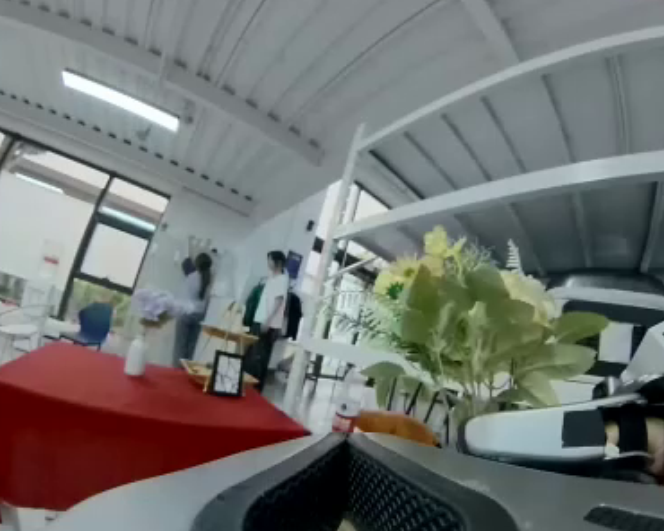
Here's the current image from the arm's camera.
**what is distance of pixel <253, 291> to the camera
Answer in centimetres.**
395.4 centimetres

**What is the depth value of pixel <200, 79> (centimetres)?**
207.5 centimetres

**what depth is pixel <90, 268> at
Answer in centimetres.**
306.1 centimetres

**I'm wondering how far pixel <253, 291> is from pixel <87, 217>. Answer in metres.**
2.688 metres

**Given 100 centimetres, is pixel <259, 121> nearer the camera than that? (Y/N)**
N

